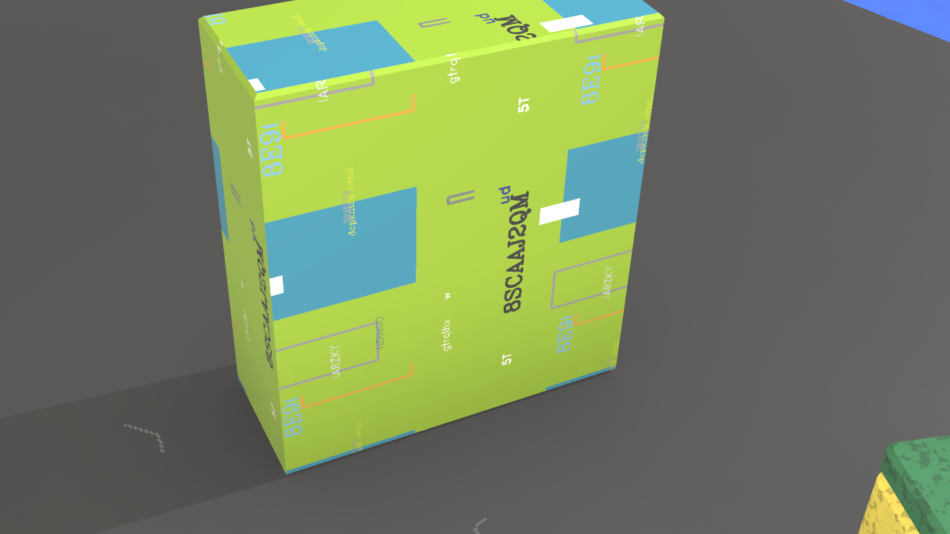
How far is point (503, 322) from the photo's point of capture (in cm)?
24.6

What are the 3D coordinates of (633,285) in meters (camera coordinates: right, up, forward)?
(0.038, -0.005, 0.295)

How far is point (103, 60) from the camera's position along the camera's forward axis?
0.375m

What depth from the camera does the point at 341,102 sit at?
19.9cm

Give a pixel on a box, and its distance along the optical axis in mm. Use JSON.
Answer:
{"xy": [424, 204], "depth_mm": 219}

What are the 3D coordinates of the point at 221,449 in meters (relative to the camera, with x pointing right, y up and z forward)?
(-0.051, -0.037, 0.248)

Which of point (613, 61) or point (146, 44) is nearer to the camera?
point (613, 61)

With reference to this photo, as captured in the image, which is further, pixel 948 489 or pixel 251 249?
pixel 251 249

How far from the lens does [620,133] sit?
23.1cm

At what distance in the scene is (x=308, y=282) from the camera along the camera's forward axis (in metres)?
0.217

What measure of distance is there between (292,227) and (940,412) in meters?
0.147

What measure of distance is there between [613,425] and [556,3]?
3.53 inches

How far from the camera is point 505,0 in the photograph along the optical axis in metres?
0.221

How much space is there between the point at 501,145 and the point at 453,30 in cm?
2.2

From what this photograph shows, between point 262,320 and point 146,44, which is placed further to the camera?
point 146,44

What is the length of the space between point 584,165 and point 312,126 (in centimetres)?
5.7

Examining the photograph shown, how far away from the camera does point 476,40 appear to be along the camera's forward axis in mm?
208

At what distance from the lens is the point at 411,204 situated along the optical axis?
217mm
